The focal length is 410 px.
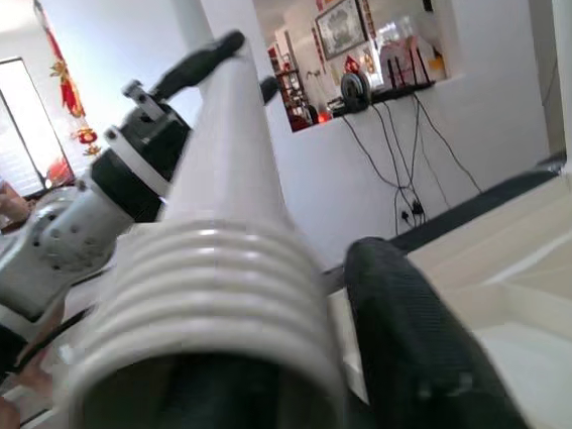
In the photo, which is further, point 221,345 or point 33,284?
point 33,284

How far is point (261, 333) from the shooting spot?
68mm

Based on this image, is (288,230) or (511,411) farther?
(288,230)

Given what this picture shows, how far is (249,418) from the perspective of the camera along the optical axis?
0.063 meters

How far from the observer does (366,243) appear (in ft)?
0.291

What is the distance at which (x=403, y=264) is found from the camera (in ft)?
0.258

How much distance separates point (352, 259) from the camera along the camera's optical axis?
0.085 m

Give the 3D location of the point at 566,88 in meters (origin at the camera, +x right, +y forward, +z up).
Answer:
(0.367, 0.543, 0.165)

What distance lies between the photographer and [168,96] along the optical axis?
27.6 cm

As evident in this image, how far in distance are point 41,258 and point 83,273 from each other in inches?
1.10

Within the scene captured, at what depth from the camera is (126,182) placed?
0.261m

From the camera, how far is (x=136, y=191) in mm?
265

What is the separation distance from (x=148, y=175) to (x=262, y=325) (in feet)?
0.701

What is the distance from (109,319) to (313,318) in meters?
0.035

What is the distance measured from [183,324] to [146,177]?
0.212 m

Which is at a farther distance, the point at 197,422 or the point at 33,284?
the point at 33,284

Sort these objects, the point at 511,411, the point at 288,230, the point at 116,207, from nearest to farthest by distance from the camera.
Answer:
the point at 511,411 < the point at 288,230 < the point at 116,207

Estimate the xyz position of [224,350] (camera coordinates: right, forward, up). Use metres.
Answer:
(-0.010, 0.067, -0.022)

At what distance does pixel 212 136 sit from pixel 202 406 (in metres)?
0.078

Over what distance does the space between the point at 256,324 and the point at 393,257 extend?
31 mm

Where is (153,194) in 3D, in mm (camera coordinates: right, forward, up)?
(-87, 268, 14)

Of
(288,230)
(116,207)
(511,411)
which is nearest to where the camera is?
(511,411)

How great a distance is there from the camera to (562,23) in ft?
1.679
